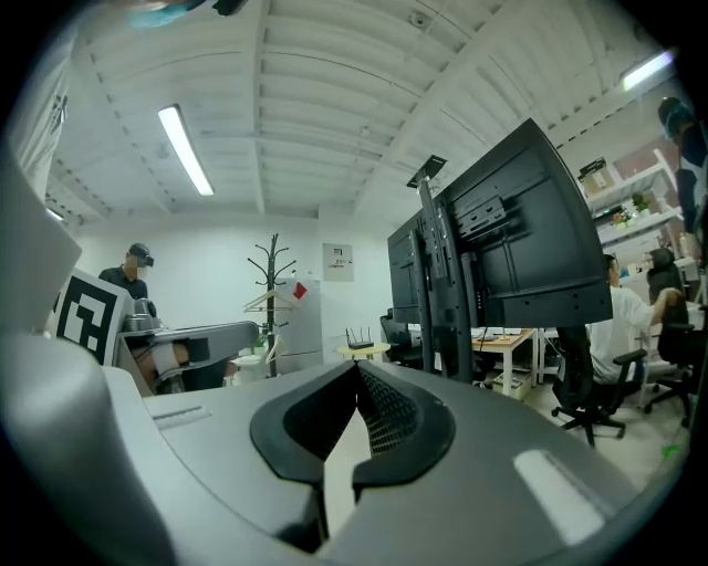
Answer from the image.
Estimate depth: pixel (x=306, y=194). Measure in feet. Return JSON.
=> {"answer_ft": 7.7}
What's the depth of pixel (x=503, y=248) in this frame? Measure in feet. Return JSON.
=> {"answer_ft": 1.5}
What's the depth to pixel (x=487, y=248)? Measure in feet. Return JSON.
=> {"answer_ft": 1.7}
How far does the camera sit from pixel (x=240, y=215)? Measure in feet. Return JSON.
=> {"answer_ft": 7.3}
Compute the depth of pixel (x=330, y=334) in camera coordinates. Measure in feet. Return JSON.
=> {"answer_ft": 7.2}
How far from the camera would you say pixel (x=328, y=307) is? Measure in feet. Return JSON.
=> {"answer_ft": 7.4}
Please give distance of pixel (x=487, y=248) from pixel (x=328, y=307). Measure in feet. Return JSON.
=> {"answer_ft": 6.5}
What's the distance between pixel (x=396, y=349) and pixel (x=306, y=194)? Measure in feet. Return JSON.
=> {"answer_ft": 8.8}
